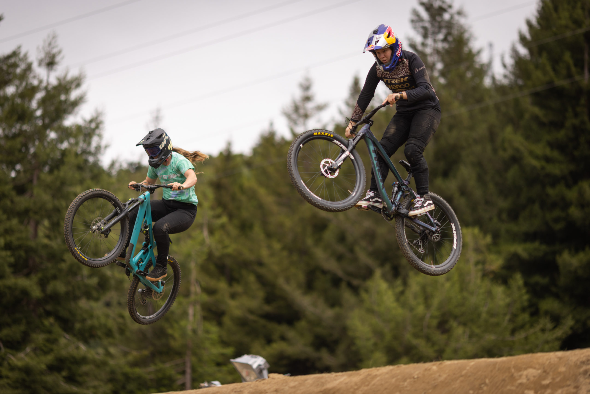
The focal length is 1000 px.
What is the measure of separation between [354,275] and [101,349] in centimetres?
2203

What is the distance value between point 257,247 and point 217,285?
14.3ft

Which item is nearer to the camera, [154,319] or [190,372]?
[154,319]

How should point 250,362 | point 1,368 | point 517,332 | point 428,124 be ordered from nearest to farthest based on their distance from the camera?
1. point 428,124
2. point 250,362
3. point 1,368
4. point 517,332

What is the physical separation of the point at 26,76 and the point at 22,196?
7.55m

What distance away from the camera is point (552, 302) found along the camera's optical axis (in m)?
56.1

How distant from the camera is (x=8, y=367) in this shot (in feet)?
136

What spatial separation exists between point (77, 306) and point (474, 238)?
888 inches

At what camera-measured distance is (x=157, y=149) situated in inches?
577

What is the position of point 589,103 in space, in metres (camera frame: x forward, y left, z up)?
(57.56, -16.91, 5.37)

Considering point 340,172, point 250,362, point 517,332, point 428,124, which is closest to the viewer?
point 428,124

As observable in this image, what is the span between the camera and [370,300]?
55687 millimetres

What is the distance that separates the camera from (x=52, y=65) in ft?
172

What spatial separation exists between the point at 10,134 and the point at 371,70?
35.2 metres

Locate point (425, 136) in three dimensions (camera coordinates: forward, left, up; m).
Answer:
(14.99, -1.95, 0.90)

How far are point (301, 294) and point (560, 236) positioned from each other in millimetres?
19007

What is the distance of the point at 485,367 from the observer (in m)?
17.6

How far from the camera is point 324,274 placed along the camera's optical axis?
7787 centimetres

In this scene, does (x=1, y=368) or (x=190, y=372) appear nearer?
(x=1, y=368)

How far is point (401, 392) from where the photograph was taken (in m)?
17.7

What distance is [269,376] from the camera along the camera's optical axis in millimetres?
22625

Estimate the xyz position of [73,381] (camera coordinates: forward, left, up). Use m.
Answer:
(47.47, 10.47, -8.71)
